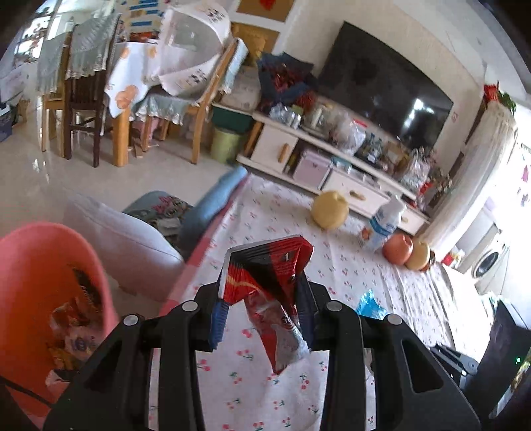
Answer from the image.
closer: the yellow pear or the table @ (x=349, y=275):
the table
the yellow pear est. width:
8 cm
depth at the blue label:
38 cm
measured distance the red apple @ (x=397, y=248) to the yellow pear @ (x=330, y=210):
20 cm
